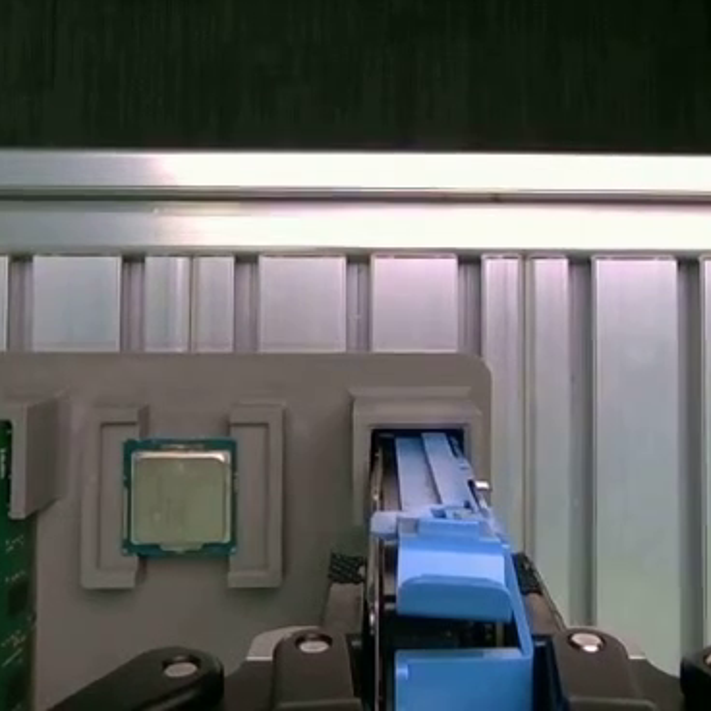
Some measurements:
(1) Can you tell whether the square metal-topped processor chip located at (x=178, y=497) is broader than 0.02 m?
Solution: yes
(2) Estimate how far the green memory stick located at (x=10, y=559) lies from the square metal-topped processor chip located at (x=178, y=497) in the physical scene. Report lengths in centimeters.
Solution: About 5.6 cm apart.
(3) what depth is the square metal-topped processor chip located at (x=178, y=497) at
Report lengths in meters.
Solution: I'd estimate 0.244 m.
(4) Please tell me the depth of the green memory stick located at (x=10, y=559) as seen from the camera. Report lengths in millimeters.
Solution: Maybe 240 mm.
